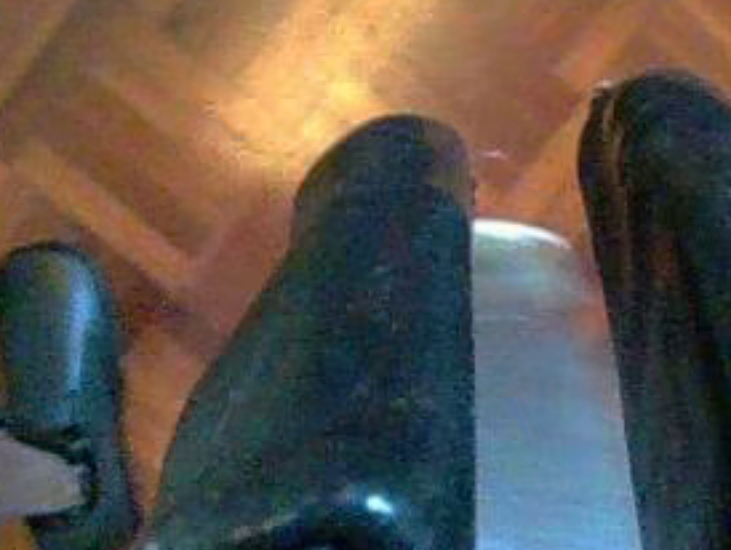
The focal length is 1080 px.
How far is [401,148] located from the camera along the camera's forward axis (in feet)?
0.264

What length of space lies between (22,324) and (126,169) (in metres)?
0.110

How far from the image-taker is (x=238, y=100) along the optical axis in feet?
2.210

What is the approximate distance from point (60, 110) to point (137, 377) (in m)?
0.173

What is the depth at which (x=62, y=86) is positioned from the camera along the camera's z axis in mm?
683

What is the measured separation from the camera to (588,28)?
644mm

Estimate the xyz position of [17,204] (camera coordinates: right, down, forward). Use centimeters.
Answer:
(-21.4, -4.5, 69.8)

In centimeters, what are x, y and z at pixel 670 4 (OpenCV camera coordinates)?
(18.8, -16.8, 63.6)

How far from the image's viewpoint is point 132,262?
694 mm

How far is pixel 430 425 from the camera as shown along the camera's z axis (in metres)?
0.057

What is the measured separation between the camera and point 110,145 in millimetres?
686

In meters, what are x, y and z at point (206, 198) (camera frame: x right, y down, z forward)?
(-0.097, -0.048, 0.681)

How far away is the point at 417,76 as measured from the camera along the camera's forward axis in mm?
659

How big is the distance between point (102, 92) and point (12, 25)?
0.068m

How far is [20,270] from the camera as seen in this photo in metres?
0.674

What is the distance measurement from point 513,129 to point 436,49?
0.226 feet

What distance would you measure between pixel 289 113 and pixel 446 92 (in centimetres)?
9.8

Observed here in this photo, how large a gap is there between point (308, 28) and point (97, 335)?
22.4cm
